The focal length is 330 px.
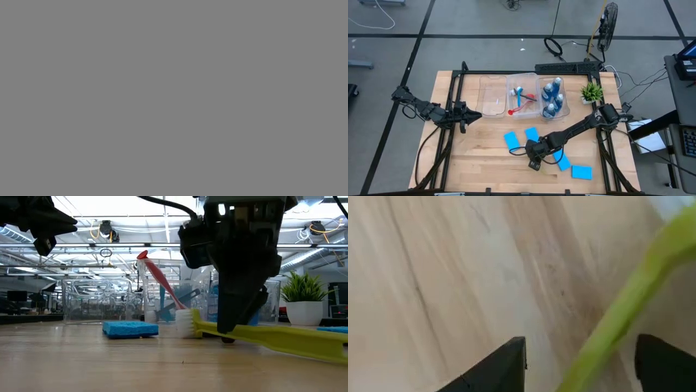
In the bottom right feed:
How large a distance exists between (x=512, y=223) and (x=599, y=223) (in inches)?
1.24

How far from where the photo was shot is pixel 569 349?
0.369ft

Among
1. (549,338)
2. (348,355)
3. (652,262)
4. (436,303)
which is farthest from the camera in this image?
(348,355)

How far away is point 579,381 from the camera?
0.11 meters

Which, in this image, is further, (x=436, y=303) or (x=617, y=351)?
(x=436, y=303)

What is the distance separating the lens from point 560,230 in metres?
0.11

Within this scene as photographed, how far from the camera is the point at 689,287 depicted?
3.69 inches

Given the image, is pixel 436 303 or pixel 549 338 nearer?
pixel 549 338

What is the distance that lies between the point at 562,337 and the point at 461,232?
0.182 ft

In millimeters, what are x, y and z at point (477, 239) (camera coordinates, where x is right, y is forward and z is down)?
(-16, 124, -21)

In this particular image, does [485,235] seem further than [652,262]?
Yes

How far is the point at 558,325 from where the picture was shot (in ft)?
0.37

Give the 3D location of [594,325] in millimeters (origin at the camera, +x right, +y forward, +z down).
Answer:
(25, 107, 11)

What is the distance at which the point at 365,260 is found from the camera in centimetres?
15.0

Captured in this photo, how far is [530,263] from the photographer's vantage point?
0.12 metres

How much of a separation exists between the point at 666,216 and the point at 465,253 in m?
0.07

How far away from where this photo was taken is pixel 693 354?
0.10 meters

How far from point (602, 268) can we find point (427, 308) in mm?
75

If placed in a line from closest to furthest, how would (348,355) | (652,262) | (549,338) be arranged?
1. (652,262)
2. (549,338)
3. (348,355)

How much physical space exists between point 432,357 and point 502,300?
0.139ft

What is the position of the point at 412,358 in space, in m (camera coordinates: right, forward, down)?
(-0.047, 0.144, 0.028)

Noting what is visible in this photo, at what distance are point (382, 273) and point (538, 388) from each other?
0.08 metres

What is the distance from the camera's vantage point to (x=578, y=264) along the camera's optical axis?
0.354 ft
